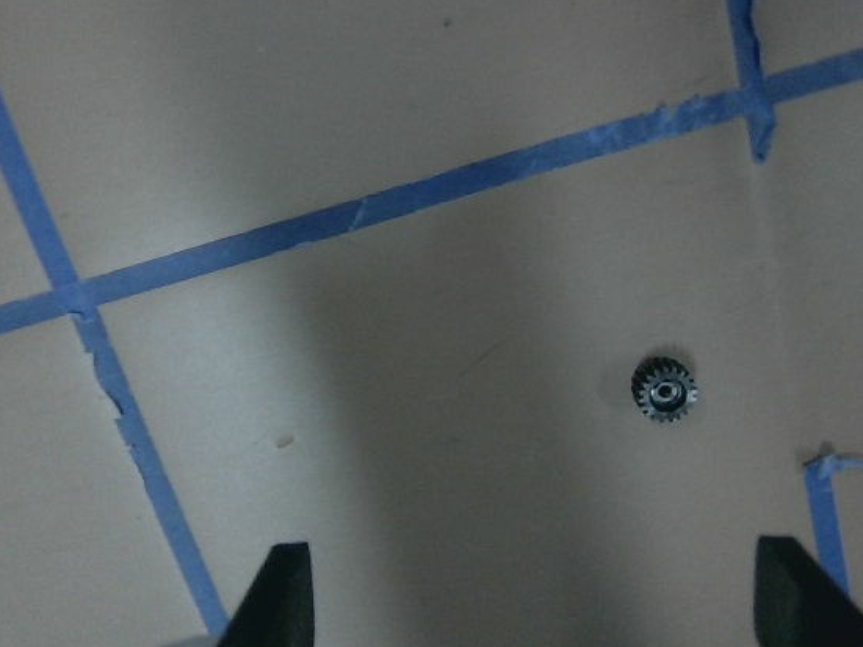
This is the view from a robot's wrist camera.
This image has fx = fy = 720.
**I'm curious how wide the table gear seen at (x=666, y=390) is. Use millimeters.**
about 24 millimeters

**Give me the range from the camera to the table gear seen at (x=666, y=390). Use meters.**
about 0.253 meters

